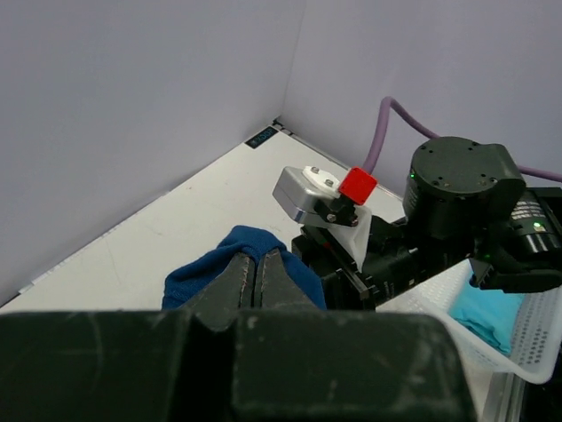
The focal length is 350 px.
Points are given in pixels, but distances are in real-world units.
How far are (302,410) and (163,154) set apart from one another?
69.7cm

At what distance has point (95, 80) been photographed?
47.0cm

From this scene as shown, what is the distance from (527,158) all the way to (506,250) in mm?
556

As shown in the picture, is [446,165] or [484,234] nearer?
[446,165]

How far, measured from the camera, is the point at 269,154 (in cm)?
88.2

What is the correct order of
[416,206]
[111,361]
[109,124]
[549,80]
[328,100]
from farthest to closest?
[328,100] > [549,80] > [109,124] > [416,206] > [111,361]

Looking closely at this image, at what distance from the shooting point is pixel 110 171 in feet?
1.924

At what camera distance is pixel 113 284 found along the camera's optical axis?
59.1cm

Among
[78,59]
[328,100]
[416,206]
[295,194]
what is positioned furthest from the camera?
[328,100]

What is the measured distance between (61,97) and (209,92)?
0.296 meters

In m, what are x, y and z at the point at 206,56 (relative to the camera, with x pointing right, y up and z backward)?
(-0.134, 0.278, -0.625)

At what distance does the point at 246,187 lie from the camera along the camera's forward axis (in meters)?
0.793

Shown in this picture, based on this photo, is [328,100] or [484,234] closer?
[484,234]

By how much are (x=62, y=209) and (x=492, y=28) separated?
79.7 cm

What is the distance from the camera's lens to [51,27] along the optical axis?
1.278 ft

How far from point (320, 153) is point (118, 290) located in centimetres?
59.1

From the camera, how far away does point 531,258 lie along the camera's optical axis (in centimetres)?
26.7

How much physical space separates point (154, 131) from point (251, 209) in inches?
9.98

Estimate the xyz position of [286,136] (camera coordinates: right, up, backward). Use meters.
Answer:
(0.014, 0.200, -0.939)

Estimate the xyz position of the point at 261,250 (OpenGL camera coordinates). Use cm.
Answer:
(-0.7, -1.5, -13.1)

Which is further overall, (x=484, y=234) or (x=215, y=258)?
(x=484, y=234)

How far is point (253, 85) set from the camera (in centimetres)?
79.9

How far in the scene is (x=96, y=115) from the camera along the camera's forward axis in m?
0.502
